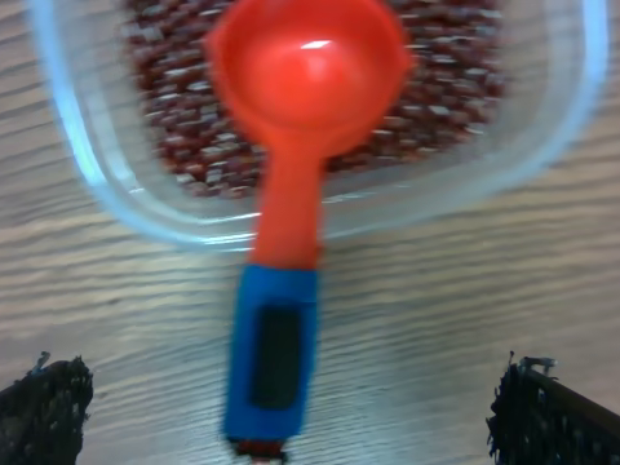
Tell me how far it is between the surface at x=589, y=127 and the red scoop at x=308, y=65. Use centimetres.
Somewhere around 13.6 centimetres.
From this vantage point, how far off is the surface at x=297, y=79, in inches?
6.4 inches, roughly.
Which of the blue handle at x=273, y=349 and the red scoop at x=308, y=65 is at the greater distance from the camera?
That's the red scoop.
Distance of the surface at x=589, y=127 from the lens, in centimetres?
It's about 19.7 centimetres away.
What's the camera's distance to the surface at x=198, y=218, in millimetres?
That's 130 millimetres.
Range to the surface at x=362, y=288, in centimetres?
About 20.6 centimetres from the camera.
